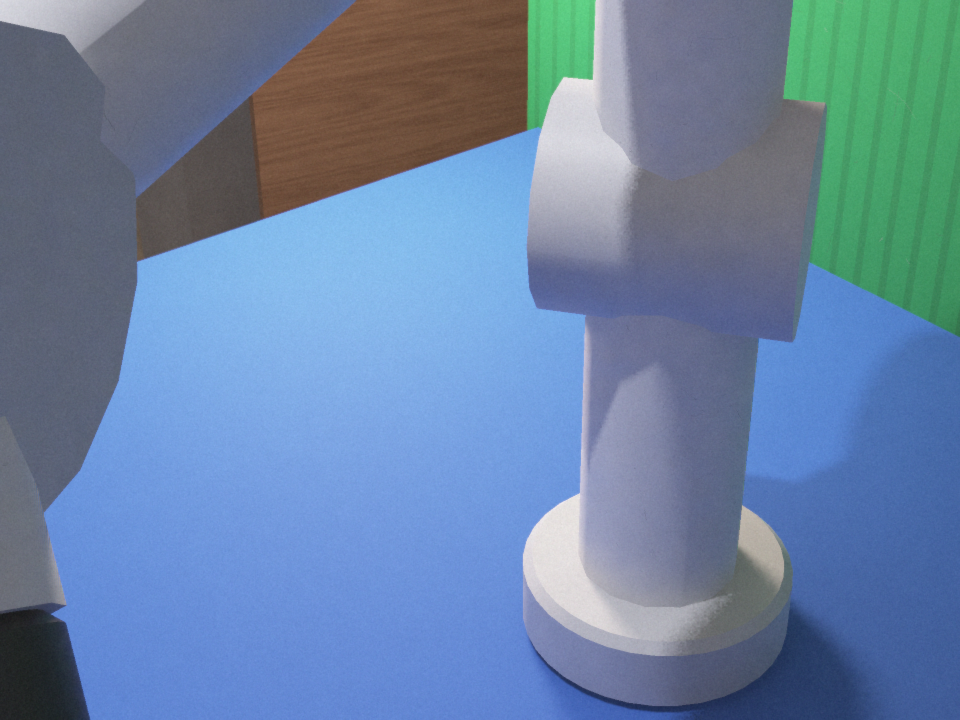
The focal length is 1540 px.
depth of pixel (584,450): 0.616 m
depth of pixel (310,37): 0.326 m
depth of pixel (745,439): 0.598 m
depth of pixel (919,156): 0.839 m
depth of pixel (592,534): 0.624 m
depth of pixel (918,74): 0.821 m
